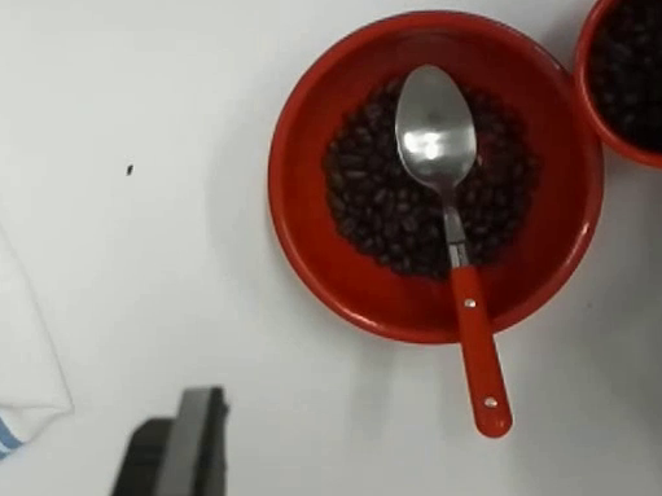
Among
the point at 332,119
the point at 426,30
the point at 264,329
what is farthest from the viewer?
the point at 264,329

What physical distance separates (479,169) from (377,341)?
0.12 meters

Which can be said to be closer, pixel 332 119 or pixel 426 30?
pixel 426 30

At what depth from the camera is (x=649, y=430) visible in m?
0.53

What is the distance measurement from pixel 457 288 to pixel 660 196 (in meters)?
0.13

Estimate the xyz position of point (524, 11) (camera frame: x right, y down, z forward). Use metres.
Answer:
(0.099, -0.122, 0.505)

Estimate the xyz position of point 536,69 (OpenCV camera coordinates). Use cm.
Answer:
(9.6, -8.3, 45.5)

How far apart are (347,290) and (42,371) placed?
0.734 feet

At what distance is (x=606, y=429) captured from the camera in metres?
0.54

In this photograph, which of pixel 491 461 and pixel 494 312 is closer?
pixel 494 312

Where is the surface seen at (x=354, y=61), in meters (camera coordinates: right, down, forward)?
(0.011, -0.093, 0.483)

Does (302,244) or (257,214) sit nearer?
(302,244)

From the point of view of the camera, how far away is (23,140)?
57.3cm

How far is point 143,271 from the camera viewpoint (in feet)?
1.88

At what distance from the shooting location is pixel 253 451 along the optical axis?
1.903 feet

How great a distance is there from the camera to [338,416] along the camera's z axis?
0.56 m

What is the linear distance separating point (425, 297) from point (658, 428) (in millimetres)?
153

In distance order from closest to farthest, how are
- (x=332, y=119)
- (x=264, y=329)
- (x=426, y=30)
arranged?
(x=426, y=30) < (x=332, y=119) < (x=264, y=329)

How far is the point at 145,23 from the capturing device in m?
0.55

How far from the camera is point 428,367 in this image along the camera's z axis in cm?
54.9

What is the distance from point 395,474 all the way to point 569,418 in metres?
0.11

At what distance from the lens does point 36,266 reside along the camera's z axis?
588mm

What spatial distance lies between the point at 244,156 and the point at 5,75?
153 mm
